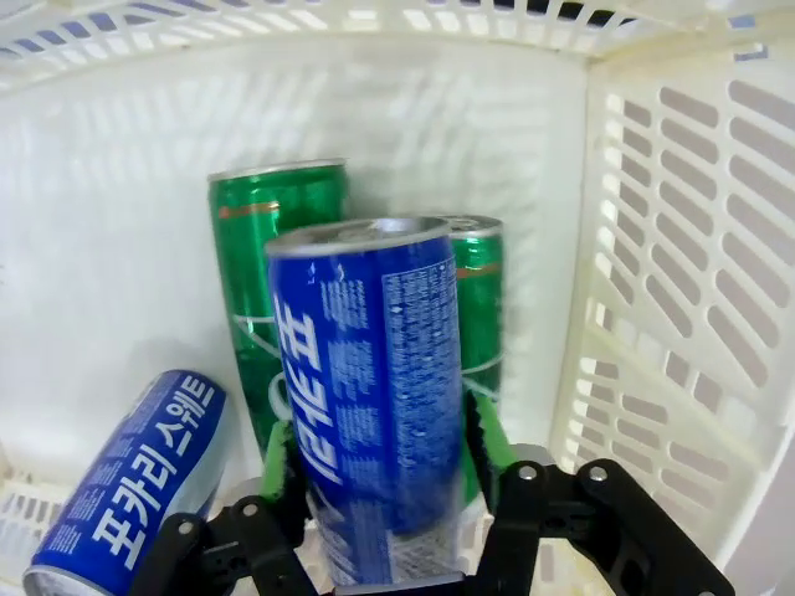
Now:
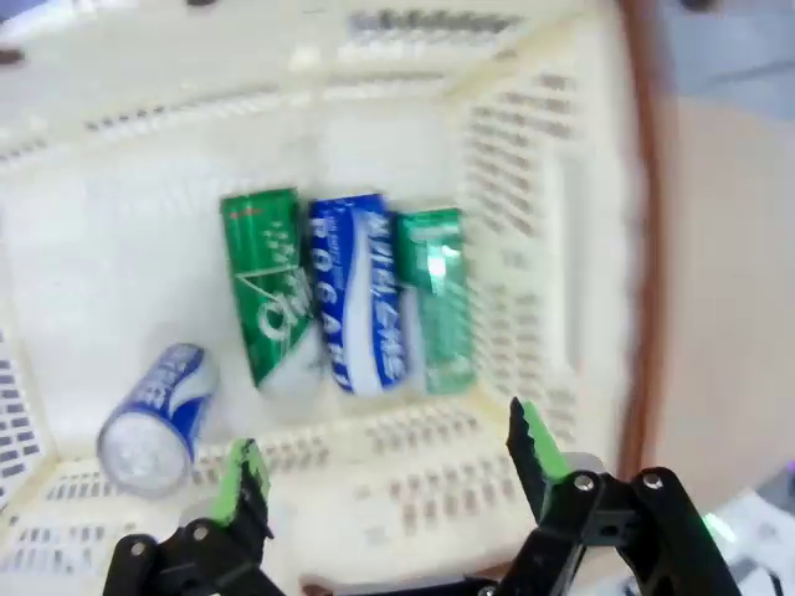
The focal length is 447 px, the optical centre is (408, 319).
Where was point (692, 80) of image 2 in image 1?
out of view
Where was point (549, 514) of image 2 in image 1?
on the gripper
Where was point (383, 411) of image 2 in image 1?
hidden
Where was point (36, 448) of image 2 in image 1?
out of view
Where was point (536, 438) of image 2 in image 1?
on the gripper
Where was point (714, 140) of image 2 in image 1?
out of view
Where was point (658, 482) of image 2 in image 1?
on the gripper
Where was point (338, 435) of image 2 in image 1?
hidden
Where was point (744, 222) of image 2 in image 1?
out of view
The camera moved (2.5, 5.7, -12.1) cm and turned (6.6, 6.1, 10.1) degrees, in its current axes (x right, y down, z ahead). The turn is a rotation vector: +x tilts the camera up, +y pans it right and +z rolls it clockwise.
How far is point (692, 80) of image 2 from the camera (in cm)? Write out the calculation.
Same point in image 1: out of view, so can't triangulate
Depth ≈ 36.1 cm
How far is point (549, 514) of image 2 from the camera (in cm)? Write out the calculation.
Same point in image 1: it moves with the camera, so can't triangulate
Depth ≈ 9.4 cm
